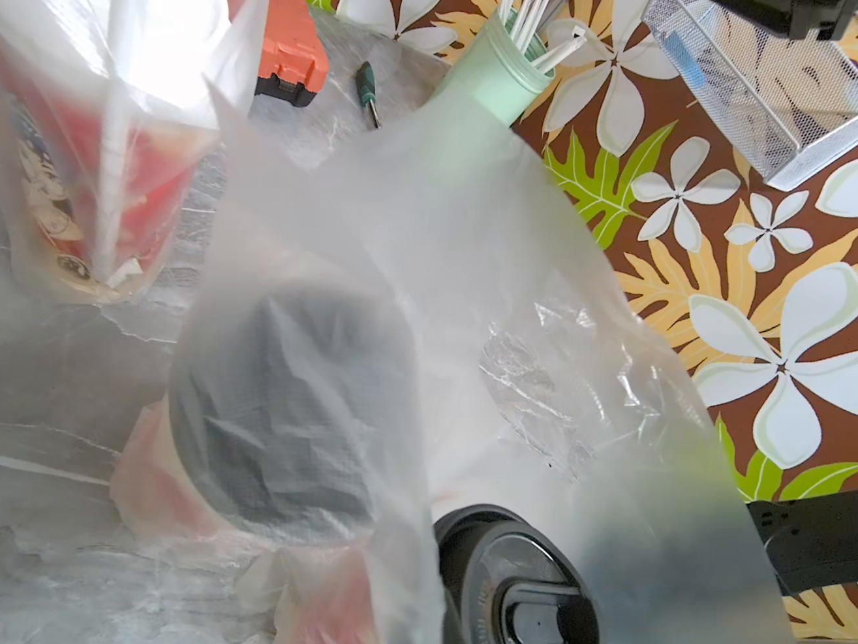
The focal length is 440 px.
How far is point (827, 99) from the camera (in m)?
0.539
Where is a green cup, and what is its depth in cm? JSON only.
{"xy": [492, 75], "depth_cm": 52.9}
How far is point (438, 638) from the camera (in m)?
0.078
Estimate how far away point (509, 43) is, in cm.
50.4
